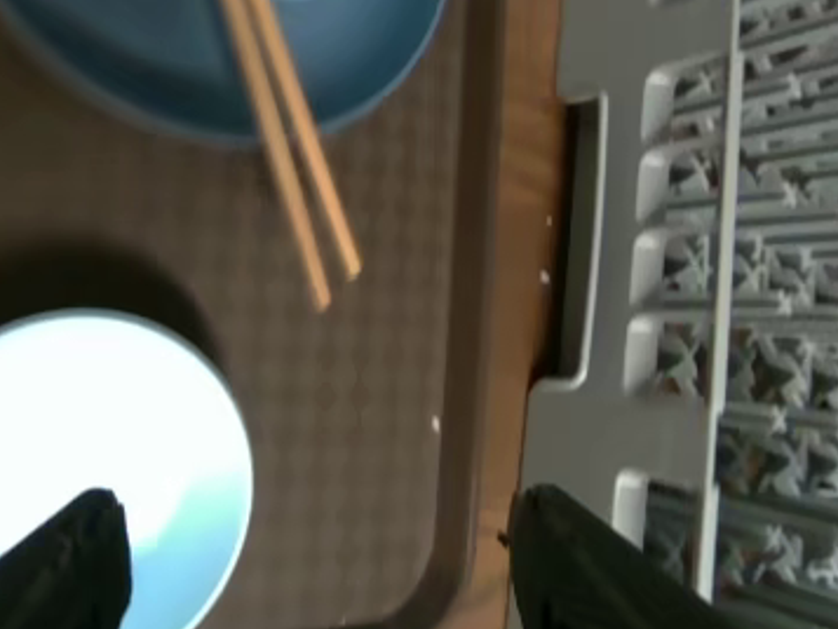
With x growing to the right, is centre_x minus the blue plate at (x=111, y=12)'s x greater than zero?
yes

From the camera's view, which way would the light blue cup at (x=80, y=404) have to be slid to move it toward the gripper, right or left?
right

